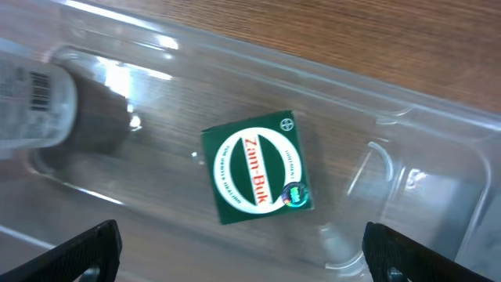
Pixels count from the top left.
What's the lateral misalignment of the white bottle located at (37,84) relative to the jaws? About 14.1 centimeters left.
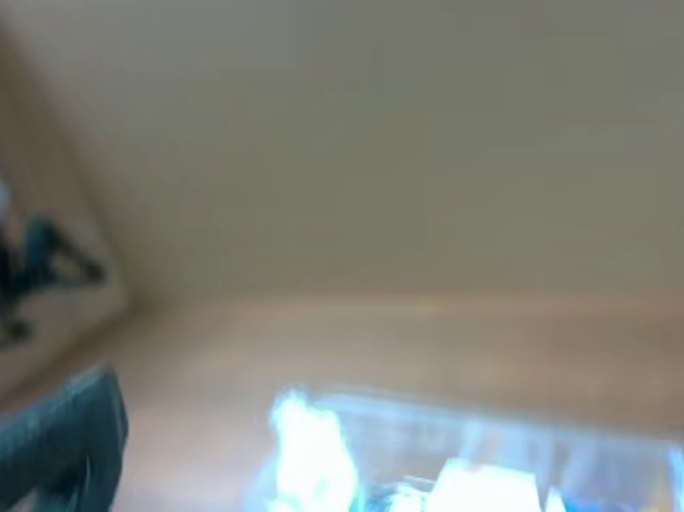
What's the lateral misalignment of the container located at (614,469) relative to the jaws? About 14.9 centimeters right.
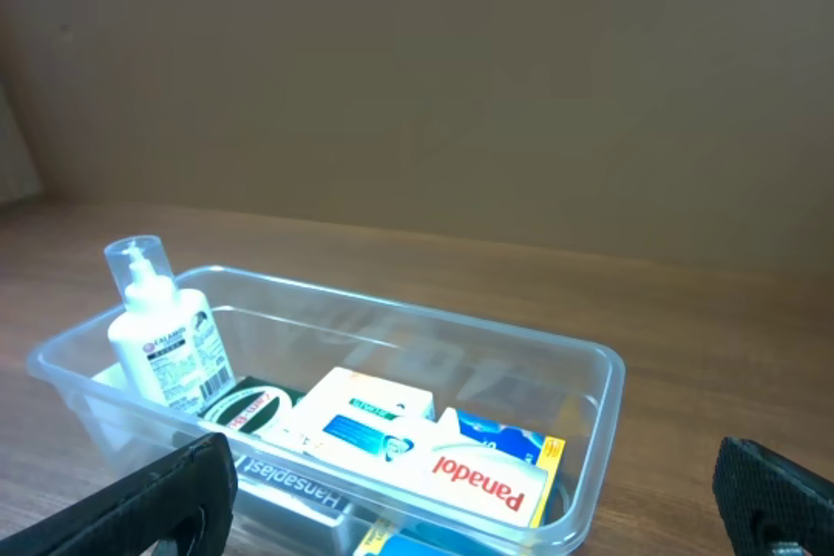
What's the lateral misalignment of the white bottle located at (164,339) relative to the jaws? About 20.2 centimeters left.
